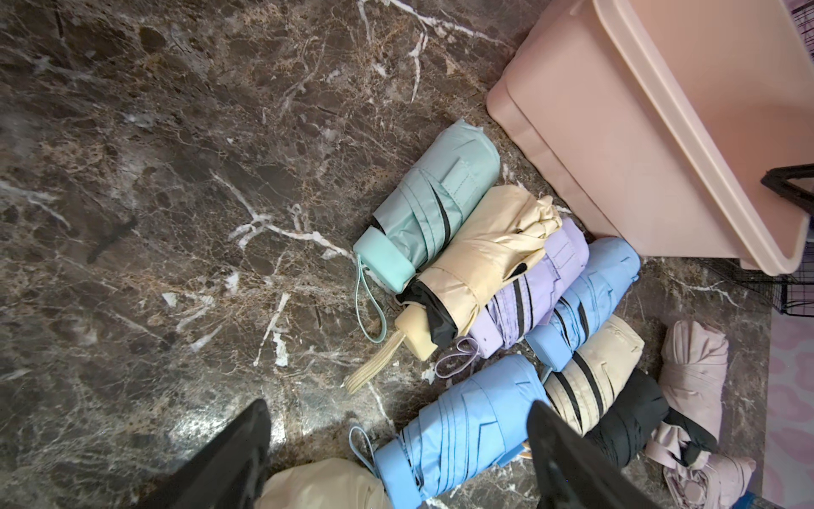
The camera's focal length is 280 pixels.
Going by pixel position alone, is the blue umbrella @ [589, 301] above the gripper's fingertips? Yes.
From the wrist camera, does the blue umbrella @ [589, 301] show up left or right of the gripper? Right, I think.
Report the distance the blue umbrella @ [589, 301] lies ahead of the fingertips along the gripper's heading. Estimated 7.2 inches.
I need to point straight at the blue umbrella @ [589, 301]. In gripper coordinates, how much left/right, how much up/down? Go 7.9 inches to the right and 3.5 inches down.
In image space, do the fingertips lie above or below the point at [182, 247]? In the image, the fingertips are below the point at [182, 247].
